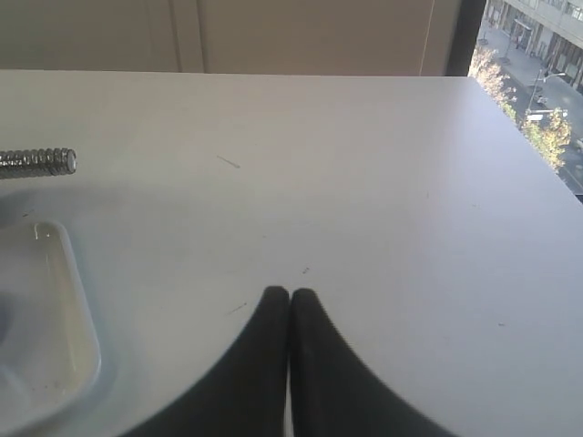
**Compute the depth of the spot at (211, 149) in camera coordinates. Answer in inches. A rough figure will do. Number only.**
20

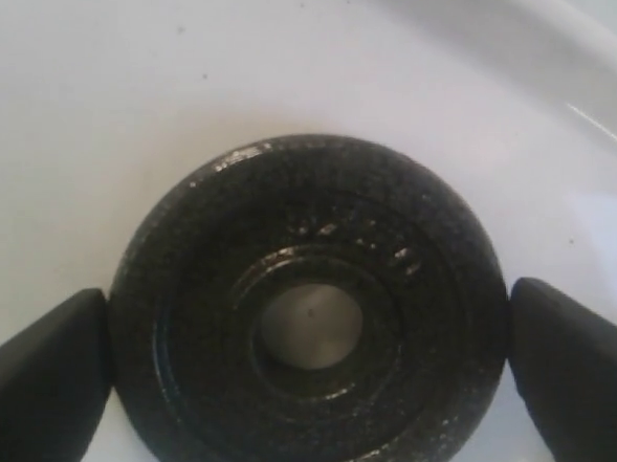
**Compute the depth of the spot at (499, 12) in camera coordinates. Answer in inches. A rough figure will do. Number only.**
5

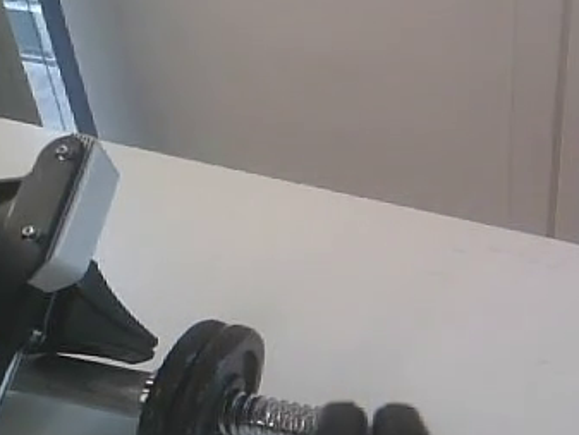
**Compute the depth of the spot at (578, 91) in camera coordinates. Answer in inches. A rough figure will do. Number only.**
36

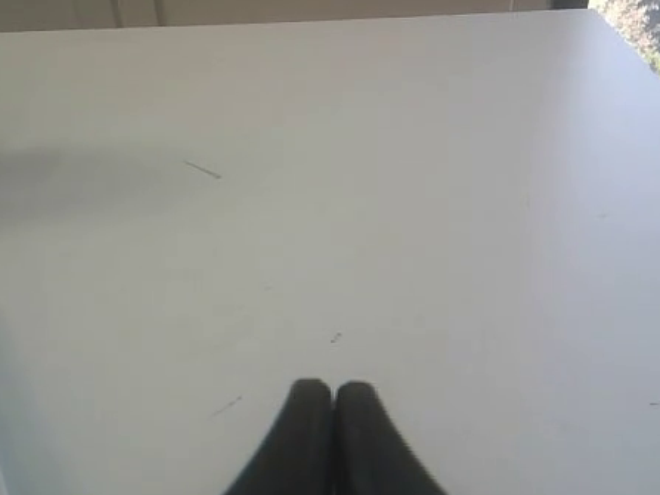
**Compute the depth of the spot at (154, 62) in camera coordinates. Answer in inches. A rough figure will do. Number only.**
24

